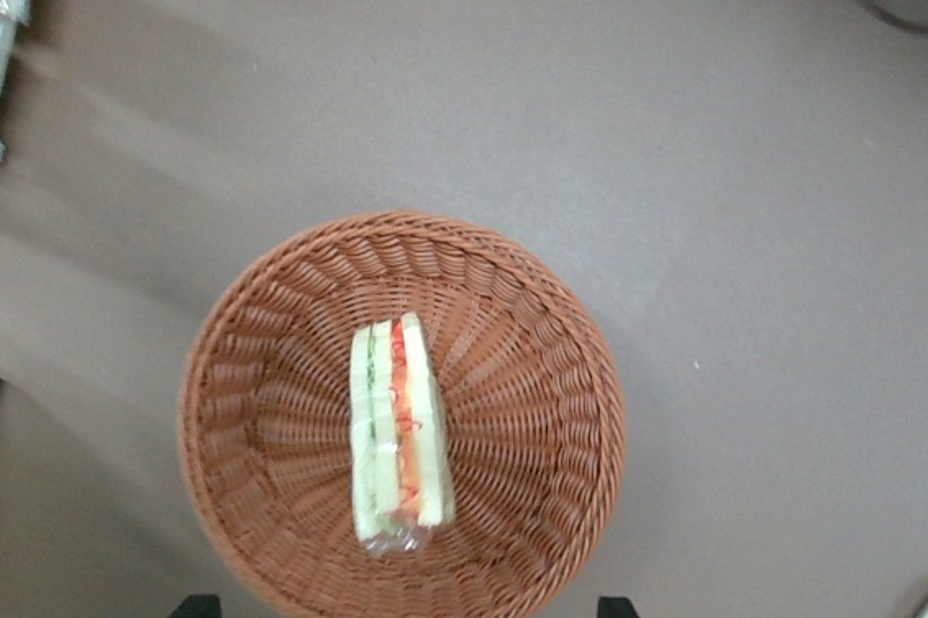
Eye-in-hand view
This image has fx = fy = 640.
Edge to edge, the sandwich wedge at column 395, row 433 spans 56 mm.
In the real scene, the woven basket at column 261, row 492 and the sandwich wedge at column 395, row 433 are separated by 148 mm, point to point.
